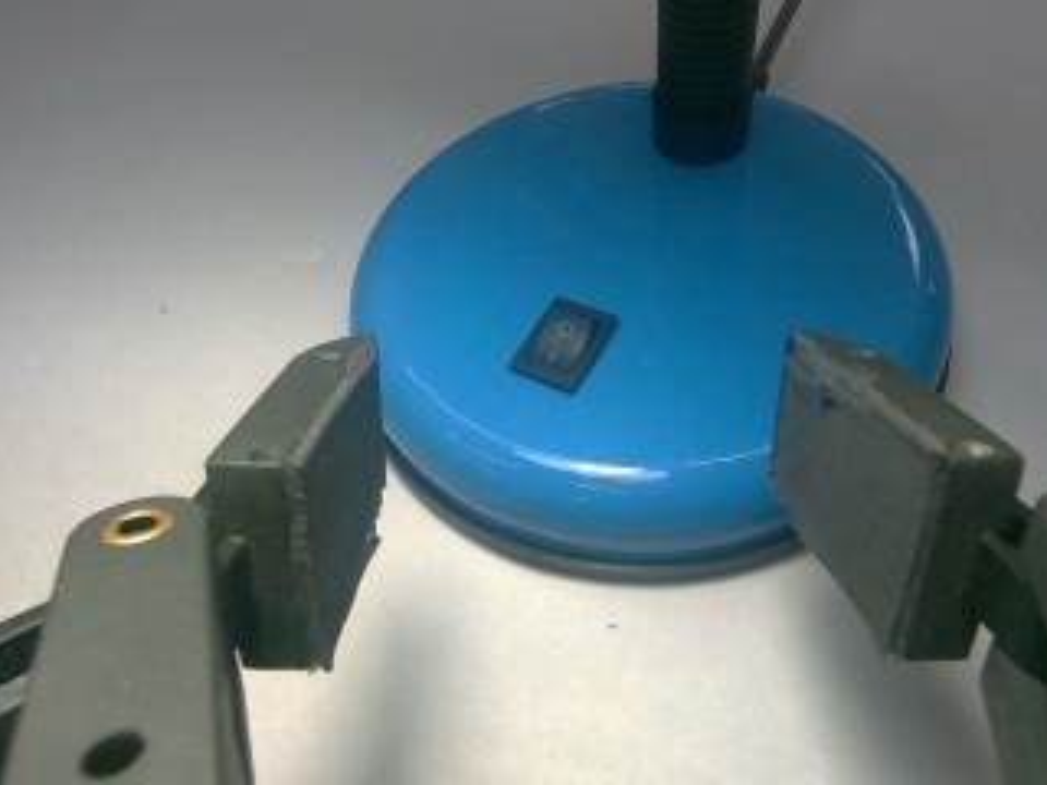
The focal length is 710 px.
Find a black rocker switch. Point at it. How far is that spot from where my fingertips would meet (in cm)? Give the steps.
Where the fingertips would meet: pixel (585, 433), depth ≈ 11.2 cm
Black rocker switch: pixel (564, 345), depth ≈ 14.6 cm
Ahead = object depth − fingertip depth = 14.6 − 11.2 = 3.4 cm
Right of the fingertips ≈ -0.2 cm
Down from the fingertips ≈ -1.6 cm
Straight-line distance = √(ahead² + right² + down²) = √(3.4² + (-0.2)² + (-1.6)²) = 3.8 cm
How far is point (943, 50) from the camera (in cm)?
22.7
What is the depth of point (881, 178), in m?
0.165
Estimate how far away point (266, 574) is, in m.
0.073
